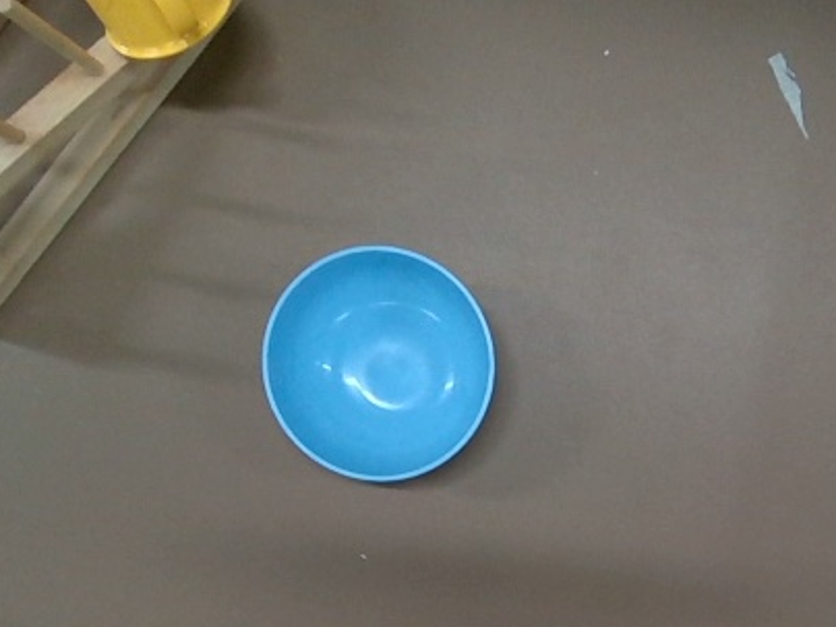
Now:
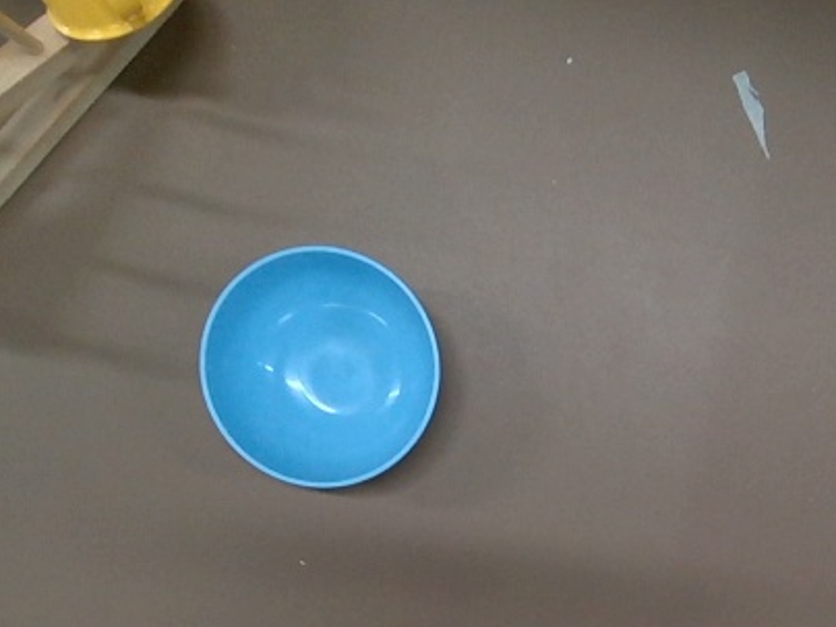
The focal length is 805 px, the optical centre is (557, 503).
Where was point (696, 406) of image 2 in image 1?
[744, 387]
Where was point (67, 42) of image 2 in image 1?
[125, 62]
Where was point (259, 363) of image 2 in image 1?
[318, 362]
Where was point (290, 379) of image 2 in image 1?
[347, 377]
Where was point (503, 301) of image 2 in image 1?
[551, 292]
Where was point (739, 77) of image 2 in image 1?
[775, 59]
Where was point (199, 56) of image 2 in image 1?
[247, 68]
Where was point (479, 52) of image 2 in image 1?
[517, 49]
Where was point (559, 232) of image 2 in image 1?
[603, 222]
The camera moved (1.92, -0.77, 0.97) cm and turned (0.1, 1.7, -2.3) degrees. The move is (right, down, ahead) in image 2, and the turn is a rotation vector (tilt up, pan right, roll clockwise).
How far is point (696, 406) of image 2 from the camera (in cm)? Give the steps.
Match in image 1: (744, 387)
Lens distortion: small
Without the rotation = (744, 387) rotated by (-0.1, -1.7, 2.3) degrees = (723, 396)
Disparity in x = 723 − 696 = 27 px
Pixels from centre = 723 − 557 = 166 px
Depth = (focal length × move right − pixels from centre × move ahead) ÷ disparity = (805 × 1.92 − 166 × 0.97) ÷ 27 = (1545.6 − 161.02) ÷ 27 = 1384.58 ÷ 27 = 51.3 cm
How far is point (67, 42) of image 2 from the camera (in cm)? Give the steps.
Match in image 1: (125, 62)
Lens distortion: small
Without the rotation = (125, 62) rotated by (-0.1, -1.7, 2.3) degrees = (113, 39)
Disparity in x = 113 − 67 = 46 px
Pixels from centre = 113 − 557 = -444 px
Depth = (focal length × move right − pixels from centre × move ahead) ÷ disparity = (805 × 1.92 − (-444) × 0.97) ÷ 46 = (1545.6 − (-430.68)) ÷ 46 = 1976.28 ÷ 46 = 43.0 cm
